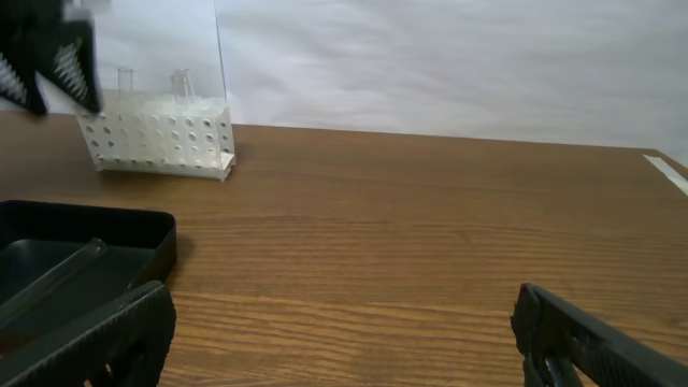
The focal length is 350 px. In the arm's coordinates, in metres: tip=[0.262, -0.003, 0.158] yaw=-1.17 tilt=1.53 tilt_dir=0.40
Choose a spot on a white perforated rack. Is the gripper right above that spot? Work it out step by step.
White perforated rack: pixel (158, 133)
Where the gripper would land: below the picture
Offset right in the picture ≈ -0.233 m
Offset up in the picture ≈ 0.342 m
Picture right, in the arm's axes = (cos(yaw), sin(yaw)) = (cos(-1.17), sin(-1.17)) = (0.390, -0.921)
Picture up, in the arm's axes = (-sin(yaw), cos(yaw)) = (0.921, 0.390)
Move = offset right · picture right + offset up · picture up = -0.233 · (0.390, -0.921) + 0.342 · (0.921, 0.390) = (0.224, 0.348) m
Target = tip + move = (0.262, -0.003) + (0.224, 0.348) = (0.486, 0.345) m
Length of the move = √(0.224² + 0.348²) = 0.414 m
Lined up (within 0.02 m)? 0.414 ≥ 0.02, so no
